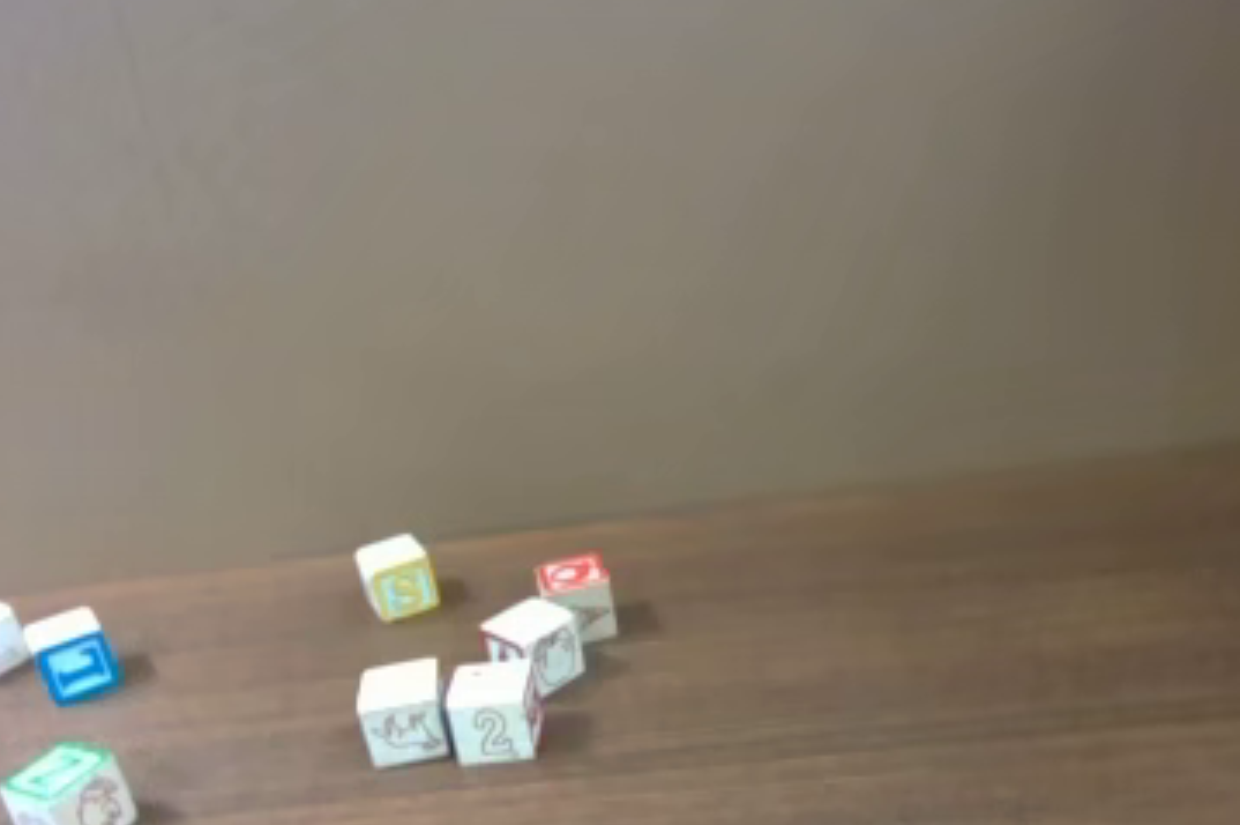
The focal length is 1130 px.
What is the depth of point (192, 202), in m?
0.562
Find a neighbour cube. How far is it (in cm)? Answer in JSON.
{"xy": [71, 802], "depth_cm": 40.7}
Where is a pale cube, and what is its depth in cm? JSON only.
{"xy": [403, 688], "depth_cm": 44.4}
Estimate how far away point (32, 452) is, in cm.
61.0
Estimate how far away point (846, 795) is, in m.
0.403
